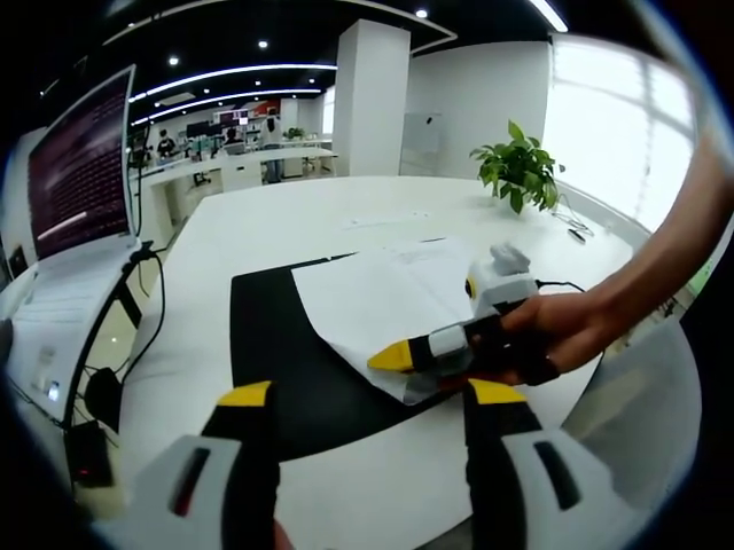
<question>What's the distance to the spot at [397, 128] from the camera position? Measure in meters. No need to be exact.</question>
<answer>2.73 m</answer>
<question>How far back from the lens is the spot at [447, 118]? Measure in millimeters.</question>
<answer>2616 mm</answer>
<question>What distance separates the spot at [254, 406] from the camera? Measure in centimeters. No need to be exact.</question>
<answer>7 cm</answer>
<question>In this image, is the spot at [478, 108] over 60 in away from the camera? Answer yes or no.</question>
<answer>yes</answer>
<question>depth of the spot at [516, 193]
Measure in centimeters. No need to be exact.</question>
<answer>75 cm</answer>
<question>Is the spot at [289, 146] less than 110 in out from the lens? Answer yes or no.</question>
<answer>no</answer>
